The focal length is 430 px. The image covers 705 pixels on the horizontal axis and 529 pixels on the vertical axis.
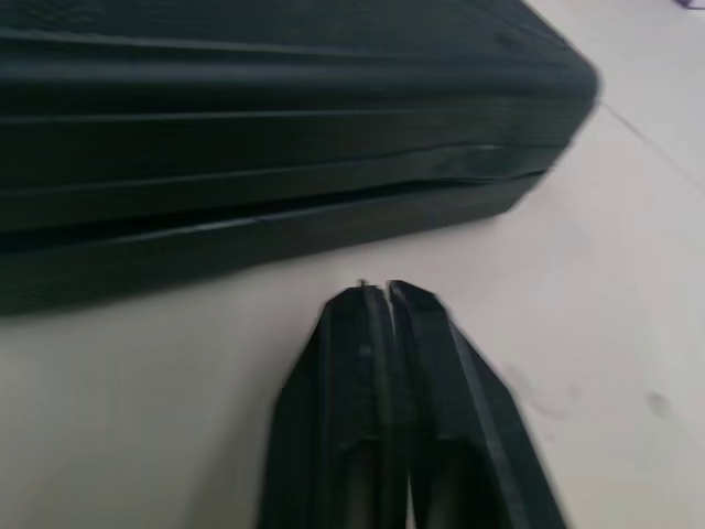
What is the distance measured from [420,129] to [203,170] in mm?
49

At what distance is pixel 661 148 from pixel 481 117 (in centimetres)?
19.1

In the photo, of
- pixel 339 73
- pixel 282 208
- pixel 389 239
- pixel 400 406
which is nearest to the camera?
pixel 400 406

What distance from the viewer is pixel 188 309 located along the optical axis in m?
0.106

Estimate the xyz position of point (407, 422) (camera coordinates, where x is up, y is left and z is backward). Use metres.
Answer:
(-0.022, -0.008, -0.059)

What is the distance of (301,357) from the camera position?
7.2 cm

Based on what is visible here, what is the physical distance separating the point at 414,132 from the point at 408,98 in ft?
0.034

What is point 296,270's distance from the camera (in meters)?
0.120

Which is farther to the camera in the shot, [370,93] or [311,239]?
[311,239]

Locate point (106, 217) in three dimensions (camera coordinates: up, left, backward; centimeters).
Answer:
(0.9, 4.5, -8.2)

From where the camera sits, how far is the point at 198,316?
0.106 metres

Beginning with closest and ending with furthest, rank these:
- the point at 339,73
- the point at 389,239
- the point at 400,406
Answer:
the point at 400,406 → the point at 339,73 → the point at 389,239

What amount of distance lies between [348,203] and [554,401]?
0.261 feet

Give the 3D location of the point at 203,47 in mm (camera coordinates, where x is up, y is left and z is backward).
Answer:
(36, 24, -73)

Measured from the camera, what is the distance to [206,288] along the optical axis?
0.110 metres

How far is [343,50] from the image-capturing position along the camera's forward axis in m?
0.085

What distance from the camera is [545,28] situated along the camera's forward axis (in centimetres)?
13.5

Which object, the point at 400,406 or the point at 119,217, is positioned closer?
the point at 400,406

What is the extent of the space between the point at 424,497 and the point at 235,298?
2.68 inches

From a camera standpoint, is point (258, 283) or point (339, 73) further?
point (258, 283)

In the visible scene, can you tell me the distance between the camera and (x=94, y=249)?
8.6 cm

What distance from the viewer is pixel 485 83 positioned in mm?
101

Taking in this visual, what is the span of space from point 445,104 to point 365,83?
0.89 inches
